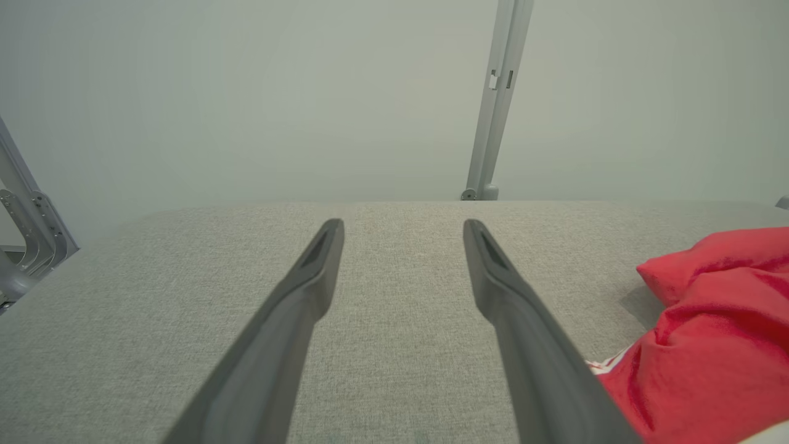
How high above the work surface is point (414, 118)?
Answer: 35 millimeters
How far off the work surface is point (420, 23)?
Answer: 207 millimeters
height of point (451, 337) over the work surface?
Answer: 0 millimeters
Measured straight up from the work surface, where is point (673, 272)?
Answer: 45 millimeters
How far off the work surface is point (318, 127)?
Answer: 17 millimeters
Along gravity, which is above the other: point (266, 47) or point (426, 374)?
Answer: point (266, 47)
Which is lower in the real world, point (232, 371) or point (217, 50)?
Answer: point (232, 371)
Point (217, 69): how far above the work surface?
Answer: 130 millimeters
